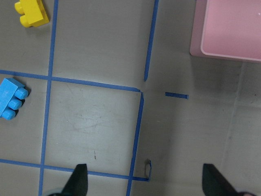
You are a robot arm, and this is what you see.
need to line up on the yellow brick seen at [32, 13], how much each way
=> left 242 millimetres and up 220 millimetres
